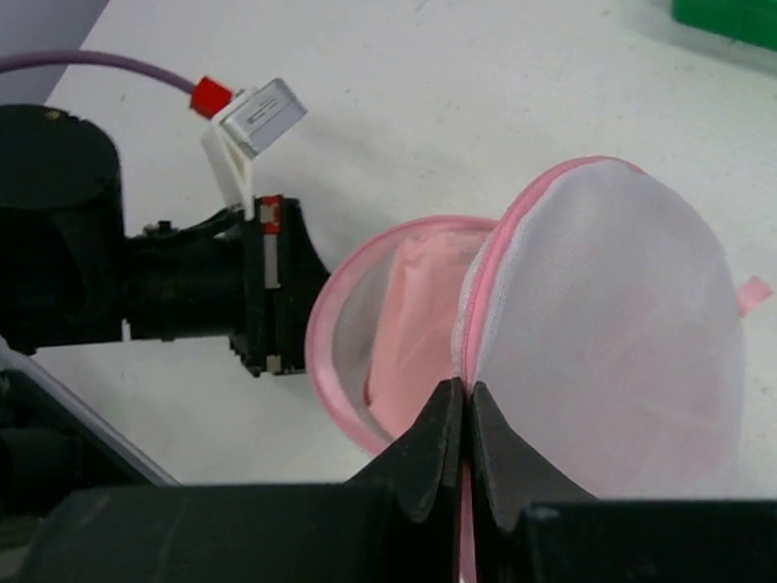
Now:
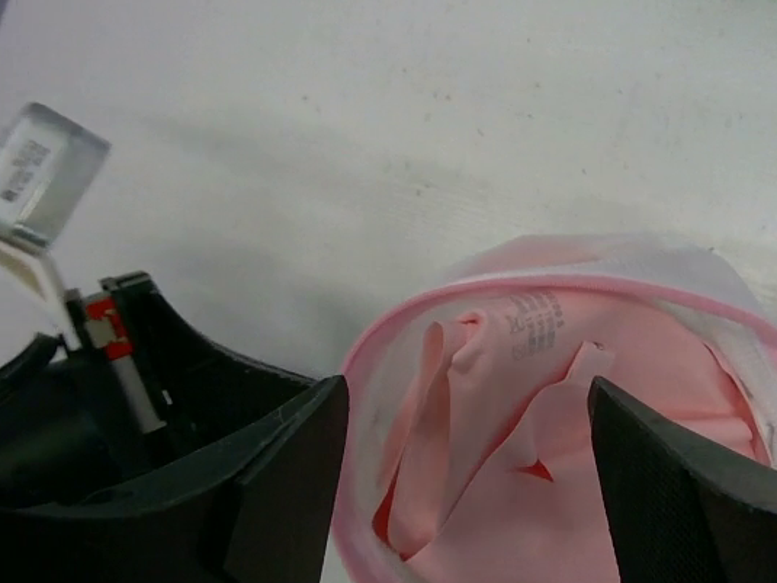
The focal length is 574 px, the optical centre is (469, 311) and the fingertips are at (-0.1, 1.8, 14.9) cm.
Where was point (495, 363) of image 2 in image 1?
[432, 263]
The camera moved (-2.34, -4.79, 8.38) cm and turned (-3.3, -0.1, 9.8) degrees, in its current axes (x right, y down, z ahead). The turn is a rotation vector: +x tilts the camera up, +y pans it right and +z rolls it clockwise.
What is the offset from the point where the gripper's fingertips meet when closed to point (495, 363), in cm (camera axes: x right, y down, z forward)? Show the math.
Same point in image 1: (432, 263)
Lens distortion: small
With the camera's turn undone = (432, 263) rotated by (3.3, 0.1, -9.8) degrees = (422, 237)
Shift in y = 237 - 363 = -126 px
Pixels from centre = 237 - 311 = -74 px
Depth = (focal length · move down - pixels from centre · move ahead) / shift = (574 · (-4.79) - (-74) · 8.38) / (-126) = (-2749.46 - (-620.12)) / (-126) = -2129.34 / (-126) = 16.9 cm
Right of the camera = (x - centre x) · depth / focal length = (495 - 469) · 16.9 / 574 = 0.8 cm
Down from the camera = (y - centre y) · depth / focal length = (363 - 311) · 16.9 / 574 = 1.5 cm
From the fingertips = (right, down, depth) - fingertips = (0.8, 1.5, 16.9) - (-0.1, 1.8, 14.9) = (0.9, -0.3, 2.0) cm
If I closed now, would that point be between the fingertips? maybe
